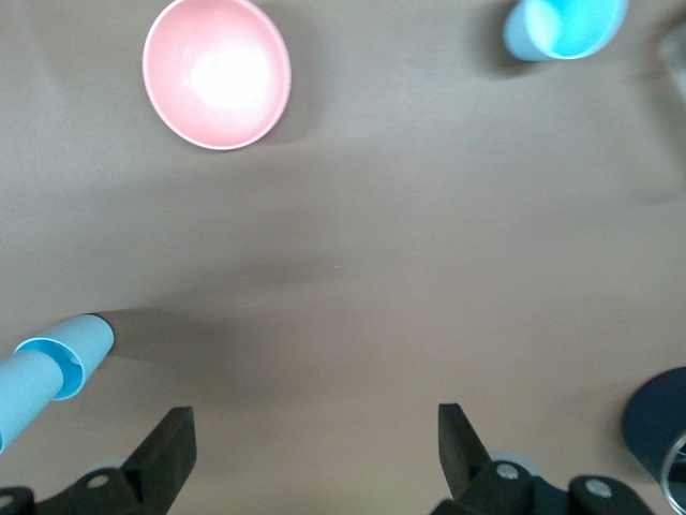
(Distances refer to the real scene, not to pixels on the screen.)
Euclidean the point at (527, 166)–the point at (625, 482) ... 19.2 inches
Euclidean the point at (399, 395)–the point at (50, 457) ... 19.6 inches
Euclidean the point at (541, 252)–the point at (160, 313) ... 18.4 inches
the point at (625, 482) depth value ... 23.3 inches
